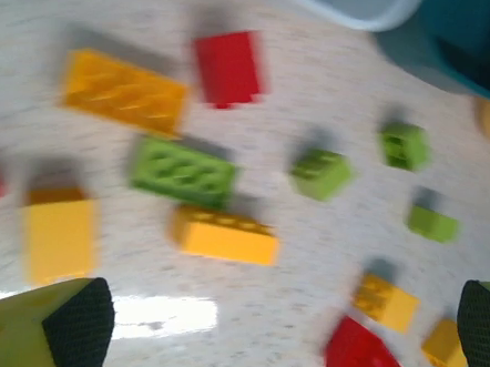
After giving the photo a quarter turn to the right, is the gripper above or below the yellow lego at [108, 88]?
below
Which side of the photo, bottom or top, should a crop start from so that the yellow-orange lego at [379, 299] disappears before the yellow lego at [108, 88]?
bottom
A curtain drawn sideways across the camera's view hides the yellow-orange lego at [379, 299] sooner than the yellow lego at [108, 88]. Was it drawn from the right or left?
right
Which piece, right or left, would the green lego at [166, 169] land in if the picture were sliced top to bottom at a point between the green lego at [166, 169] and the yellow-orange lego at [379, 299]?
left
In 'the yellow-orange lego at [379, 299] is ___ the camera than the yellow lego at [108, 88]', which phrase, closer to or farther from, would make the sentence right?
farther from
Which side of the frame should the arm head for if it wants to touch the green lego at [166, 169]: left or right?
left
